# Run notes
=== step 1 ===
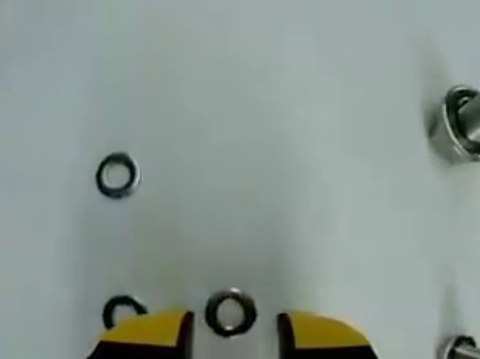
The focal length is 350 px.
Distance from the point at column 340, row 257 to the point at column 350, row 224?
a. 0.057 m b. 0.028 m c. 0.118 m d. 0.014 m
d
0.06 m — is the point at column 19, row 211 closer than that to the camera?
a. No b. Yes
a
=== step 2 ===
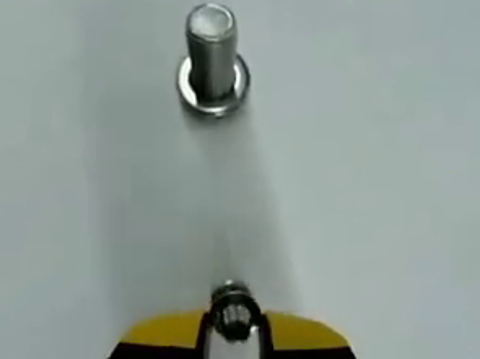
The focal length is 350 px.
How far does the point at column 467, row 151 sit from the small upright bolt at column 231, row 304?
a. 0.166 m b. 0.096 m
a
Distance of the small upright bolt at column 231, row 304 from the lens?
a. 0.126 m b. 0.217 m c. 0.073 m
a
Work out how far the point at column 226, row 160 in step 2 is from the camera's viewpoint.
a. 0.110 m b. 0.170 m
b
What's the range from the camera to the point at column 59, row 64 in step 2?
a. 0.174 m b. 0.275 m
a
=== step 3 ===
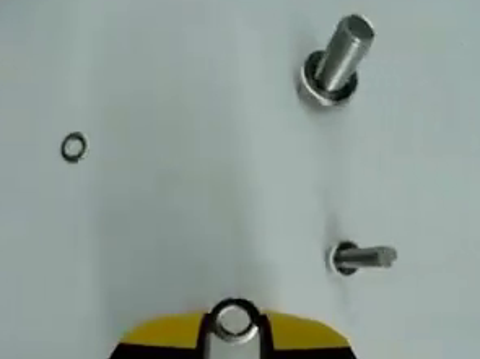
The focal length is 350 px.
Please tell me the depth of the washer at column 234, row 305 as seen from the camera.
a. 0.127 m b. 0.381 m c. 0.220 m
a
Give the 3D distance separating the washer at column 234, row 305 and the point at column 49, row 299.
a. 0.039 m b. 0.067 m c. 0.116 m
c
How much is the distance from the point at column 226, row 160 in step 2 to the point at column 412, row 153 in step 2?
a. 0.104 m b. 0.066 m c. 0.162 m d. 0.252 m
a
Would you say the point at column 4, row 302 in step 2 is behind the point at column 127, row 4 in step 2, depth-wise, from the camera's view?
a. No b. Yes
a
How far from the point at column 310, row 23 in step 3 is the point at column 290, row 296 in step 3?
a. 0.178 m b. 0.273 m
a
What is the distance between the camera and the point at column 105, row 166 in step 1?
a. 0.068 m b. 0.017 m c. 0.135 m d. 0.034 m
c
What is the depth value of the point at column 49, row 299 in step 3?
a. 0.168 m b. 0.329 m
a
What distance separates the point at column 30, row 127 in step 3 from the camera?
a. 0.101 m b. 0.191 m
b
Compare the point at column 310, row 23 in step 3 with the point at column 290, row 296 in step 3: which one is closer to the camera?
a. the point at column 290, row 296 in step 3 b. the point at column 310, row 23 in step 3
a
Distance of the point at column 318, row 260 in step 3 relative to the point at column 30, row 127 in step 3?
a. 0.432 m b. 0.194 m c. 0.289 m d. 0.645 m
b
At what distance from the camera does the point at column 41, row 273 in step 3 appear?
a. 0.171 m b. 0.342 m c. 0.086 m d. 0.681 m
a
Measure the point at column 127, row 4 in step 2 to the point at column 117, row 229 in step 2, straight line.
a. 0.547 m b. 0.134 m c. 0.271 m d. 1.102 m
b
